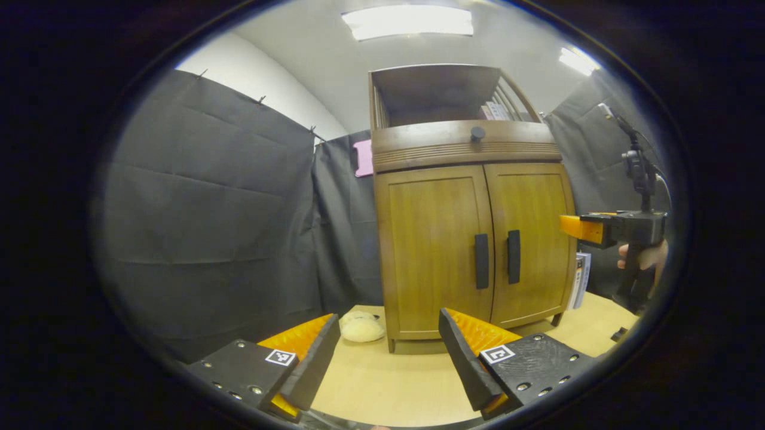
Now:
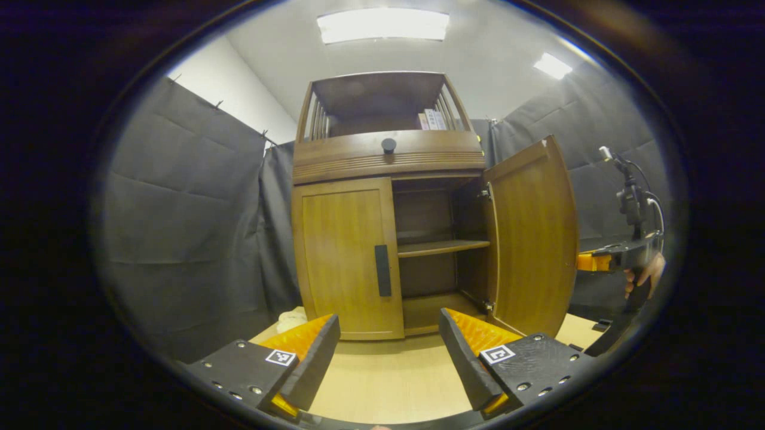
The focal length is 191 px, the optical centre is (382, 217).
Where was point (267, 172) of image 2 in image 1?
[320, 168]
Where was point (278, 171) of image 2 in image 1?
[332, 166]
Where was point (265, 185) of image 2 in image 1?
[320, 176]
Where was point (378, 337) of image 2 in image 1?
hidden
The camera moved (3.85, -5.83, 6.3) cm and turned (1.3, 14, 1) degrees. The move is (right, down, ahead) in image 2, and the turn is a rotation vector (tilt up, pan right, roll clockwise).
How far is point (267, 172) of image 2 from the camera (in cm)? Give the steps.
Same point in image 1: (320, 168)
Lens distortion: too large to triangulate
Depth ≈ 127.2 cm
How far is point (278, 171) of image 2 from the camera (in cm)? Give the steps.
Same point in image 1: (332, 166)
Lens distortion: too large to triangulate
Depth ≈ 128.1 cm
